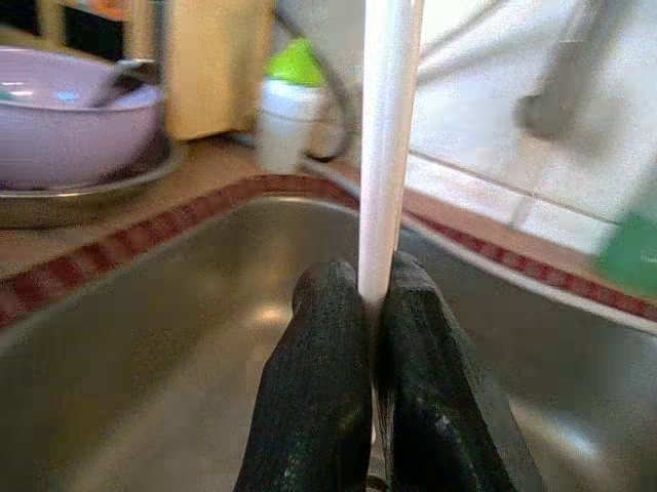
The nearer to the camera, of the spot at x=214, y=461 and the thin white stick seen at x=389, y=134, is the thin white stick seen at x=389, y=134.
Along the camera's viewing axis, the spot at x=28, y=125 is 21.3 cm out.
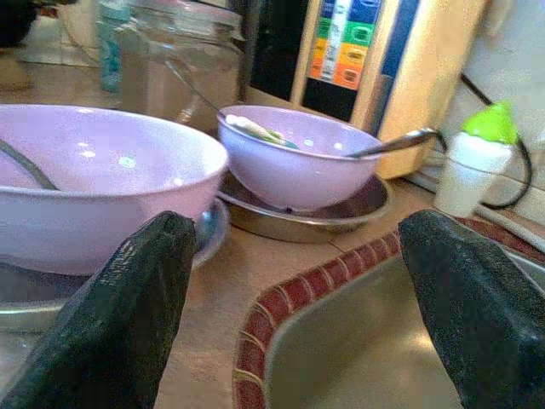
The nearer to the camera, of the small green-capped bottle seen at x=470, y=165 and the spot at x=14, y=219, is the spot at x=14, y=219.
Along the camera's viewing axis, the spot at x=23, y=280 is 15.4 cm out.
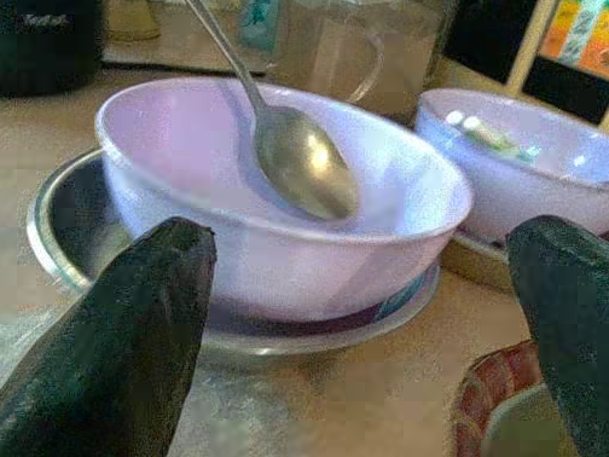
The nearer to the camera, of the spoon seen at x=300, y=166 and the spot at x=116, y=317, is the spot at x=116, y=317.
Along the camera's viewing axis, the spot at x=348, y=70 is 36.9 cm out.
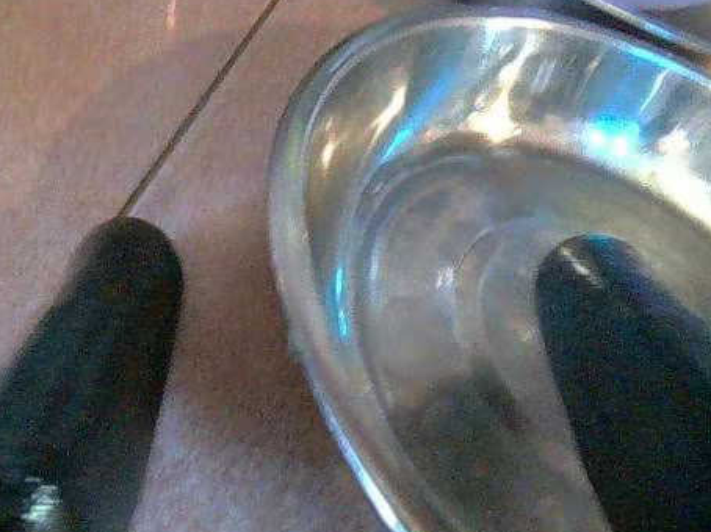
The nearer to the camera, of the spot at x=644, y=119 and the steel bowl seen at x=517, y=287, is the steel bowl seen at x=517, y=287.
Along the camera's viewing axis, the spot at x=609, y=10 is 17.3 cm out.
